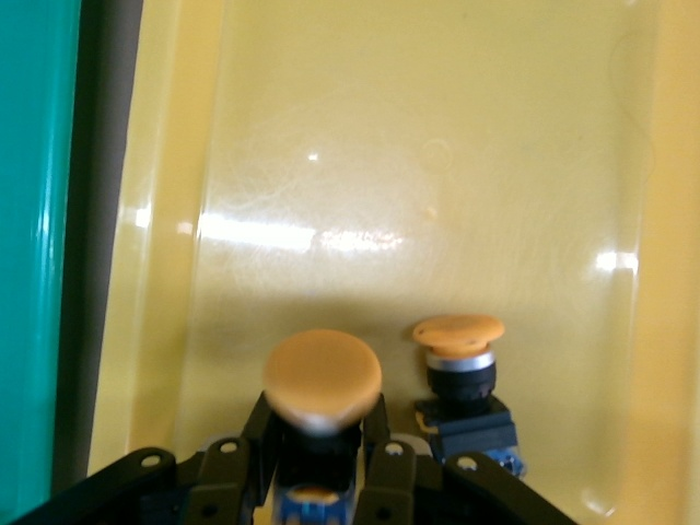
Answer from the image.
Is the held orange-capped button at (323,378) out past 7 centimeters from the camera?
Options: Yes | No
Yes
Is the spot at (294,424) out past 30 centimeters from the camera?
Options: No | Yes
No
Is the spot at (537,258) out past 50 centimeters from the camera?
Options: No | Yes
No
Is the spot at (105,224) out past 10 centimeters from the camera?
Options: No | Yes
Yes
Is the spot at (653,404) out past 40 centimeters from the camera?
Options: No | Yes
No
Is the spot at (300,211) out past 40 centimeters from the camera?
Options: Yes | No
No
